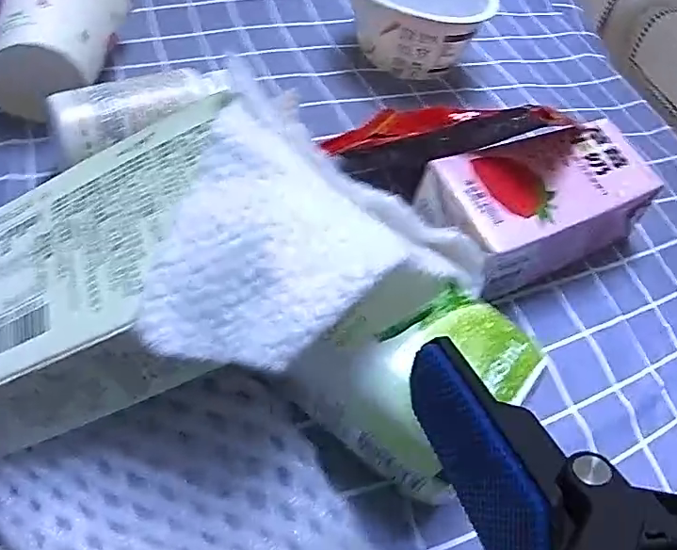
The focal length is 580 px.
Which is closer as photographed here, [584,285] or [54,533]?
[54,533]

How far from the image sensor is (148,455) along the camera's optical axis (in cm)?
14.7

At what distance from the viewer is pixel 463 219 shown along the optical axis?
0.679 feet

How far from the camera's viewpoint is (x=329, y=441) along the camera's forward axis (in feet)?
0.609

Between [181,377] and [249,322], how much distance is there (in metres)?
0.037

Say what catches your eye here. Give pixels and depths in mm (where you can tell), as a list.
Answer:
- clear bottle (130, 110)
- paper cup (55, 25): 221 mm
- green cup (385, 396): 149 mm
- red wrapper (431, 129): 222 mm
- white cloth (281, 251): 121 mm
- white bowl (417, 16): 278 mm

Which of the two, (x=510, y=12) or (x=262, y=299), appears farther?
(x=510, y=12)

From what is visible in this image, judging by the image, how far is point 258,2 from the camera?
34.3cm

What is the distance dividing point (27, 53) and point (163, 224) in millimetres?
153

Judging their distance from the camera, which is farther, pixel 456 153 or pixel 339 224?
pixel 456 153

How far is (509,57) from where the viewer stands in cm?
36.3

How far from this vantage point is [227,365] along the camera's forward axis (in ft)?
0.533

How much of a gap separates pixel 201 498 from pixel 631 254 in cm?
22.9

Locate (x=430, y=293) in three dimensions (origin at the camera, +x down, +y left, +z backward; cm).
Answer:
(0.5, -2.6, -16.2)

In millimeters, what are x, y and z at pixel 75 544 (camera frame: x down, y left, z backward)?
(75, 64, -131)

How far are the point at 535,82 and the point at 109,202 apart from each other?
297mm

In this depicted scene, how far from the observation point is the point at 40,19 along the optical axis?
0.719 ft

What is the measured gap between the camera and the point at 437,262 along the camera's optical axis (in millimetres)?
164
